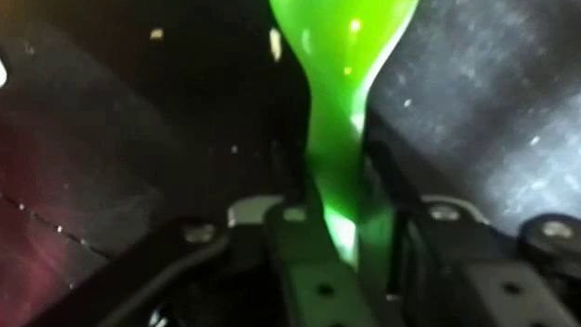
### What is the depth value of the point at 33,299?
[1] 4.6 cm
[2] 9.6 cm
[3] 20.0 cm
[3] 20.0 cm

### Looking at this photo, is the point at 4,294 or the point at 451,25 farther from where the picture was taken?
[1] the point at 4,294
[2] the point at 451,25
[1] the point at 4,294

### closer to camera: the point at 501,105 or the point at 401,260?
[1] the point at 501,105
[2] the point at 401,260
[2] the point at 401,260

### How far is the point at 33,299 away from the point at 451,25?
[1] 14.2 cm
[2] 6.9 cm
[1] 14.2 cm

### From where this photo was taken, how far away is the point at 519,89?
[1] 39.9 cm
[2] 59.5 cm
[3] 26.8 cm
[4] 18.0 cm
[4] 18.0 cm

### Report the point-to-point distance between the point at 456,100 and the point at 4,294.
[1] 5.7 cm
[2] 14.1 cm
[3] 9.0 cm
[2] 14.1 cm

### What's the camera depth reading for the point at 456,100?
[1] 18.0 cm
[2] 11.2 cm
[1] 18.0 cm

